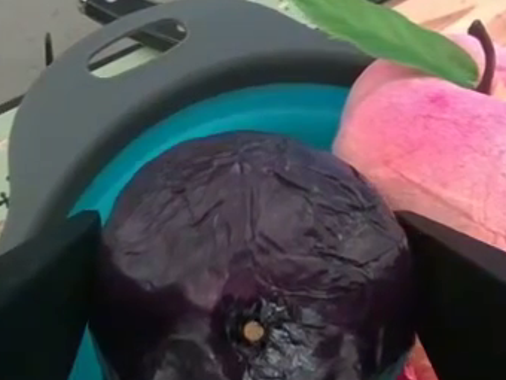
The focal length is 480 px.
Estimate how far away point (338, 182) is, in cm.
8.9
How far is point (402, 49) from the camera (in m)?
0.130
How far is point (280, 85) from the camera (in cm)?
15.7
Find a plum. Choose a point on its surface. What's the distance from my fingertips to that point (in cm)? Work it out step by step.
Where the fingertips would meet: pixel (254, 232), depth ≈ 11.0 cm
Plum: pixel (252, 315), depth ≈ 7.7 cm
Ahead = object depth − fingertip depth = 7.7 − 11.0 = -3.3 cm
Right of the fingertips ≈ -0.3 cm
Down from the fingertips ≈ 0.8 cm
Total distance = √(ahead² + right² + down²) = √((-3.3)² + (-0.3)² + 0.8²) = 3.4 cm
